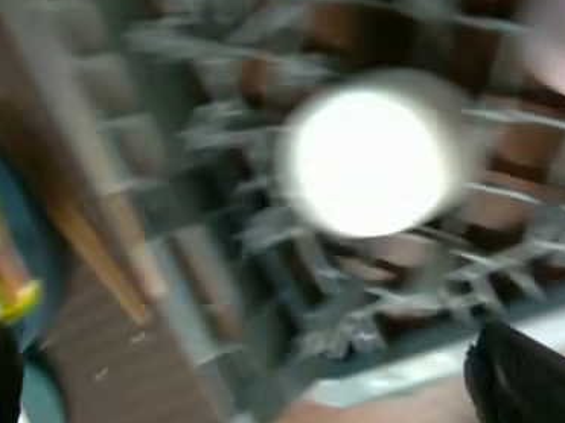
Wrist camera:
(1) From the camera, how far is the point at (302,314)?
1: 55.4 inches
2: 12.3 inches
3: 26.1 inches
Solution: 2
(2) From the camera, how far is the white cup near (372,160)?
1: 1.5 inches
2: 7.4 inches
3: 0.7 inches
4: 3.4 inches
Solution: 2
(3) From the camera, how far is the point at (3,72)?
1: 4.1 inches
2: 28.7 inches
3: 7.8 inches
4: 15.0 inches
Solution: 4
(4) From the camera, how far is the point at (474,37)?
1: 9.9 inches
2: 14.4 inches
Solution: 1
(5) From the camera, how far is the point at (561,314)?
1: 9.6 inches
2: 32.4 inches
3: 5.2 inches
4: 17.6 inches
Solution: 1
